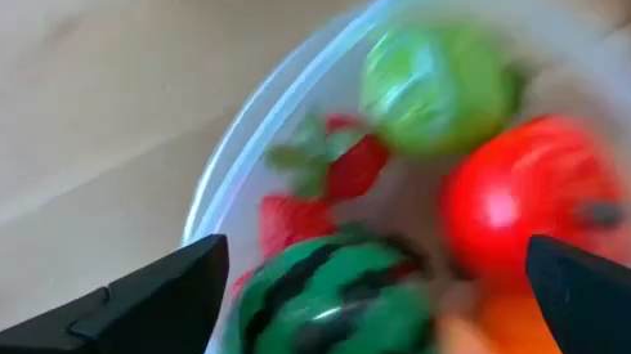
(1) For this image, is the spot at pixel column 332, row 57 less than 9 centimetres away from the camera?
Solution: Nope.
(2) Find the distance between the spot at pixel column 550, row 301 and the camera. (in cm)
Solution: 9.3
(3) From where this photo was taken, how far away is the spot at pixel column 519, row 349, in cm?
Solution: 13.8
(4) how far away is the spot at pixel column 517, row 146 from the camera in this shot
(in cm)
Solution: 13.2
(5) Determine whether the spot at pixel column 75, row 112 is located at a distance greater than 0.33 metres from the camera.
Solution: Nope.
